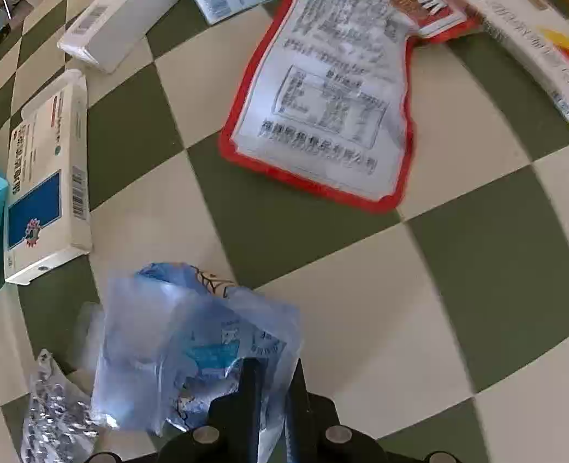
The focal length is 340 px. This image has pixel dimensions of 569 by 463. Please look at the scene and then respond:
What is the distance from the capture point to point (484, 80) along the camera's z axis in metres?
0.127

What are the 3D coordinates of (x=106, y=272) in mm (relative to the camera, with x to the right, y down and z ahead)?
(-86, 18, 146)

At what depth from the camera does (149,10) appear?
177mm

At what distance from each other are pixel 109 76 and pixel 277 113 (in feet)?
0.413

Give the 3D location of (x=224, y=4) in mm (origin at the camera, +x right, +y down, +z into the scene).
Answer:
(-33, -134, 161)

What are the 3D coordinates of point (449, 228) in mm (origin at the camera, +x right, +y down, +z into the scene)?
(63, -3, 118)

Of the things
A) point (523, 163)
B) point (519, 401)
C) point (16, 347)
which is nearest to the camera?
point (519, 401)

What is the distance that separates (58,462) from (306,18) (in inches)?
10.89

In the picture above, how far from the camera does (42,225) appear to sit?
15.6 centimetres

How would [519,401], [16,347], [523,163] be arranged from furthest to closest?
1. [16,347]
2. [523,163]
3. [519,401]

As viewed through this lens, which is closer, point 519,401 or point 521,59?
point 519,401

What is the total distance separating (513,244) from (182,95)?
0.165 metres

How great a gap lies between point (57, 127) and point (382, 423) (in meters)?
0.239

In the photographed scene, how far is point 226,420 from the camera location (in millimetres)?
79

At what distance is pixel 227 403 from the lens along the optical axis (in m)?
0.086

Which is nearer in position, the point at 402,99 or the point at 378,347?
the point at 378,347

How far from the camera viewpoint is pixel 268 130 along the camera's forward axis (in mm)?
136

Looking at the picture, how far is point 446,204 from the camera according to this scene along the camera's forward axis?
4.72 inches

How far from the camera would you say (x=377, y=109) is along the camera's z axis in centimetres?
13.4

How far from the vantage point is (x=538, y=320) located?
0.334 ft

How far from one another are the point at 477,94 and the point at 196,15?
167 mm

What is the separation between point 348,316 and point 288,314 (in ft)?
0.078

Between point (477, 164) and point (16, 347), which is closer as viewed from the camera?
point (477, 164)
